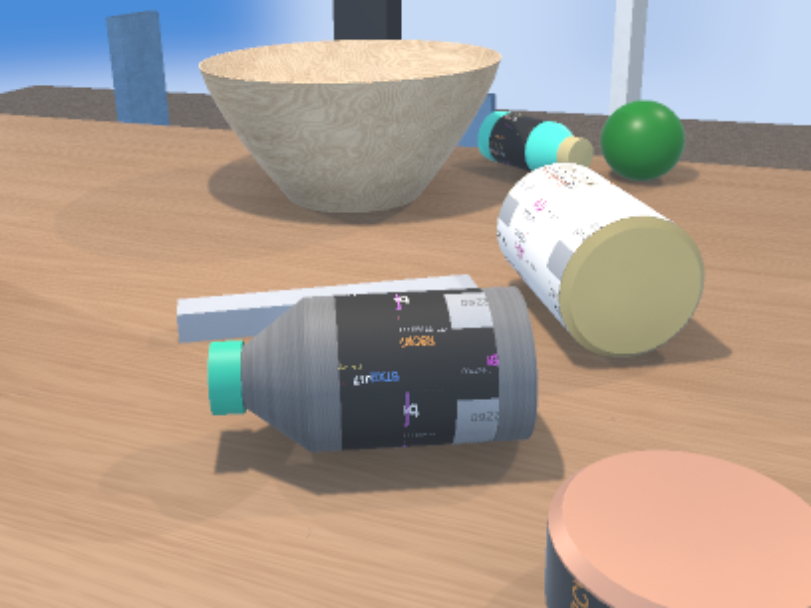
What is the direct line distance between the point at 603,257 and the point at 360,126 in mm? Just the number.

231

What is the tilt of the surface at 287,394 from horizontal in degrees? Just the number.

81

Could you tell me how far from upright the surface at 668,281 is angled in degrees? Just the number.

0

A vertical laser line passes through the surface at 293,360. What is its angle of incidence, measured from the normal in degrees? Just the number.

60

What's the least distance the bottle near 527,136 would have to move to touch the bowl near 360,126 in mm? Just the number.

52

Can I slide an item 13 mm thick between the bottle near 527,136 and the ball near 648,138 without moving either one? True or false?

false

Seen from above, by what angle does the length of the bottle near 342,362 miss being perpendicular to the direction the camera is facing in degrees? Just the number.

6

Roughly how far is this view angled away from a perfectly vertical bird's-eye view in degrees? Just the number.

66

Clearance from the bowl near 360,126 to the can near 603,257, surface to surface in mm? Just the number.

114

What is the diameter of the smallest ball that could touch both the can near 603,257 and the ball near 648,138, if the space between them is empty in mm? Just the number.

189

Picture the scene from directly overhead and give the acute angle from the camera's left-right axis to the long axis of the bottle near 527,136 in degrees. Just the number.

53

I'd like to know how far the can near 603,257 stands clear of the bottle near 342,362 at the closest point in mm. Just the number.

40

